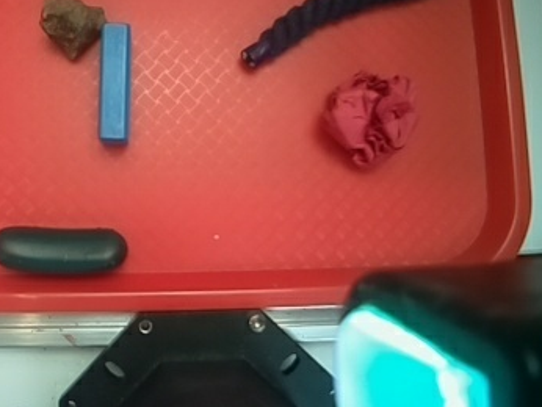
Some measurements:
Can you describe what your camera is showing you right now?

I'm looking down at a tray with a raised rim and a textured surface, holding several separate objects. There is a rectangular block beside a rough lump, a twisted rope-like piece, a crumpled wad and a smooth, rounded, elongated object. Part of a gripper and a bright glowing area are visible along the bottom of the view.

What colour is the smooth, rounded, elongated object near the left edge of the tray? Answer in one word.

Black

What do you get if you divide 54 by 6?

It's nine.

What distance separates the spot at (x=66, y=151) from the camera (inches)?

11.3

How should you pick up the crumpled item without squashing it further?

Close the gripper gently around its sides and lift it with light pressure.

